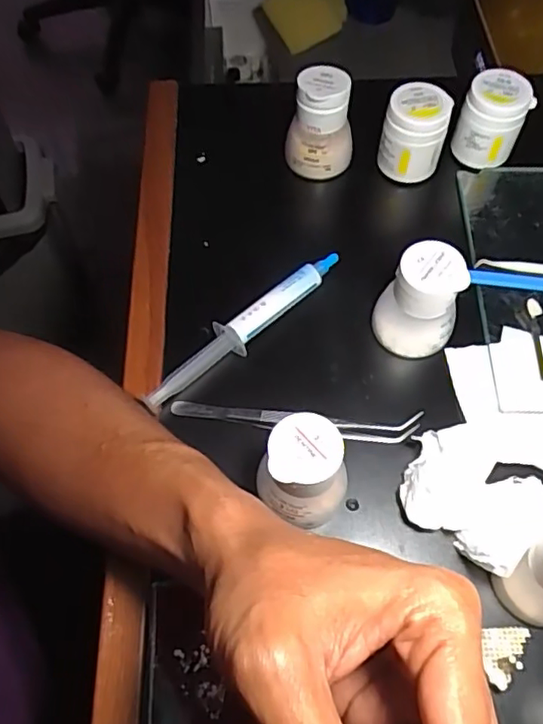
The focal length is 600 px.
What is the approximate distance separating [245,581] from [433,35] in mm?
884

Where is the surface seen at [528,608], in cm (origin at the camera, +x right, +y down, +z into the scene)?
(13.0, 12.5, 29.7)

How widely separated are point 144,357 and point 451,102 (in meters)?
0.269

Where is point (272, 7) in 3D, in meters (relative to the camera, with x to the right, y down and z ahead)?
(0.001, -0.520, 0.907)

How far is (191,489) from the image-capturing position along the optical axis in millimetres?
239

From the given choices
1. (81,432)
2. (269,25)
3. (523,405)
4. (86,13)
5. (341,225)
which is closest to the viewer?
(81,432)

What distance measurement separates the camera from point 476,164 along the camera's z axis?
0.452 m

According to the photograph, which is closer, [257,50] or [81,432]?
[81,432]

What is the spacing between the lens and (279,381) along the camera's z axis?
15.04 inches

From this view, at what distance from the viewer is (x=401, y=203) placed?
1.523ft

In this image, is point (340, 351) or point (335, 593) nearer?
point (335, 593)

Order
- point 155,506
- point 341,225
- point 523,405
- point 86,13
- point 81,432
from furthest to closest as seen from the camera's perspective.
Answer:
point 86,13
point 341,225
point 523,405
point 81,432
point 155,506

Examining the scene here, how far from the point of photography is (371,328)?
1.272 ft

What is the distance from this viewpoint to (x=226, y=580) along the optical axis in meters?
0.200

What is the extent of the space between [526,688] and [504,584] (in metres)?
0.077

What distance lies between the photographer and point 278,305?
38.6cm

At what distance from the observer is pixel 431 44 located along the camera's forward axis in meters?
0.870

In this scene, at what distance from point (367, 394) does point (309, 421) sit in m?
0.091

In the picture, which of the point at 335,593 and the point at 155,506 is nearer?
the point at 335,593

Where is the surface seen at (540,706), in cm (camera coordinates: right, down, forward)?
(14.8, 19.0, 32.1)

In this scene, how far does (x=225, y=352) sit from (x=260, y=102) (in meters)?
0.223

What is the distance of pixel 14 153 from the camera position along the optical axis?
102.8cm

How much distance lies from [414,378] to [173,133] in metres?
0.266
